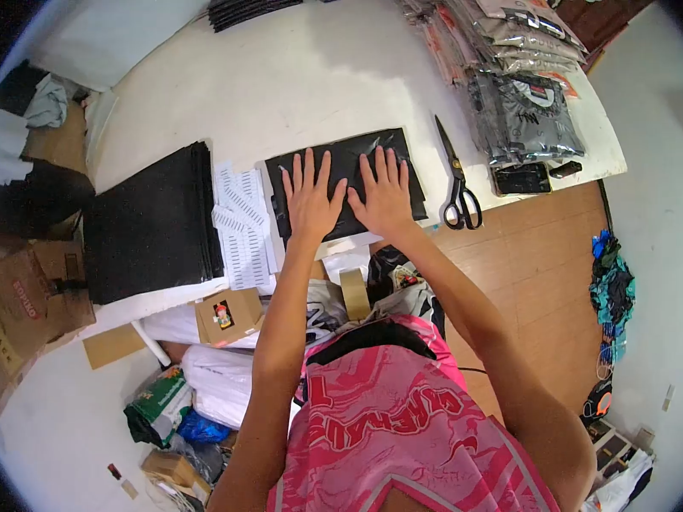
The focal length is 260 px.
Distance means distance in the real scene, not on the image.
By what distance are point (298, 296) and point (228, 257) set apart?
0.667 feet

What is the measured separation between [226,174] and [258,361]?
38.1 centimetres

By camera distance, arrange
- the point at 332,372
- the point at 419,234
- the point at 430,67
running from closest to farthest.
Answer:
1. the point at 332,372
2. the point at 419,234
3. the point at 430,67

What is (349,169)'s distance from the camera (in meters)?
0.463

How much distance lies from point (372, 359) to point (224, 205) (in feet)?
1.339

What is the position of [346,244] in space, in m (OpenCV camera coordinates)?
(0.009, -0.021, 0.486)

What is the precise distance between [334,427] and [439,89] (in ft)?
2.102

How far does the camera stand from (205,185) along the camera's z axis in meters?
0.483

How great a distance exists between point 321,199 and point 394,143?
0.178m

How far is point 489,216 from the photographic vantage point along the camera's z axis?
1337 mm

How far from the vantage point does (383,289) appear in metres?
0.549

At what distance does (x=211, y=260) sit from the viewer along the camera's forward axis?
0.482 m

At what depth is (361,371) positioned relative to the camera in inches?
14.85

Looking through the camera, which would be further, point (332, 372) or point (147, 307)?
point (147, 307)

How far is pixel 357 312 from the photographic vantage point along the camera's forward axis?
1.731ft

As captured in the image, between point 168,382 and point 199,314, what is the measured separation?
54.5cm

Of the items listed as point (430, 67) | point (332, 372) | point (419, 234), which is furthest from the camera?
point (430, 67)

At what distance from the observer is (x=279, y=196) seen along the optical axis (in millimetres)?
470

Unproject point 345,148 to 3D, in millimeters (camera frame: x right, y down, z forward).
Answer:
(5, -204, 468)

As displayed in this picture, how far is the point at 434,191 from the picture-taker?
47.8 centimetres

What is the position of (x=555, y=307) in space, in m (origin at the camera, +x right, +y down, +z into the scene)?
(1.320, 0.309, 1.200)

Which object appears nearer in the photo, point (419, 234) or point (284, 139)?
point (419, 234)
